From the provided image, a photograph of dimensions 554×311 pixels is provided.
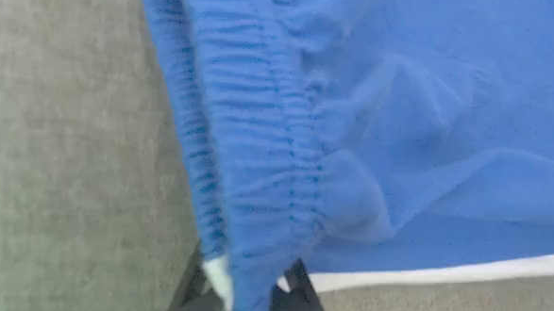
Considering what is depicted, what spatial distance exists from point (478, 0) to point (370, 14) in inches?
2.96

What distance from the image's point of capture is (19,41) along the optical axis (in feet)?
0.30

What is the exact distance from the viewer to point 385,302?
13.7 cm

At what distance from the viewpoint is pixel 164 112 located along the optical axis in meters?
0.11

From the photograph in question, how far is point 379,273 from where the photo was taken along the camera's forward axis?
0.12m

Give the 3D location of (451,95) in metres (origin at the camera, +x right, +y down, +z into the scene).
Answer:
(0.058, -0.020, 0.156)

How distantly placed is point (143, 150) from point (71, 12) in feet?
0.11

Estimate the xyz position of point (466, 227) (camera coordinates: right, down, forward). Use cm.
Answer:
(5.8, 2.2, 14.4)

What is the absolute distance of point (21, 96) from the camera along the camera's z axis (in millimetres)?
89

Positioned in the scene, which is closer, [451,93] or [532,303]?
[451,93]

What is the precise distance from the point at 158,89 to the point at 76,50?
1.9cm

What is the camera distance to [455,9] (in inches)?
7.31

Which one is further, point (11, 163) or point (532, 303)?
point (532, 303)

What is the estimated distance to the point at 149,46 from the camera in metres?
0.11

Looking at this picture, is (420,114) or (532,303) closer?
(420,114)

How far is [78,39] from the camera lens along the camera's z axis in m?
0.10

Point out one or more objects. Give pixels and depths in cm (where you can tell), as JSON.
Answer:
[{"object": "gathered waistband", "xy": [246, 150]}, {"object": "garment", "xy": [462, 120], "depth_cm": 15.8}]
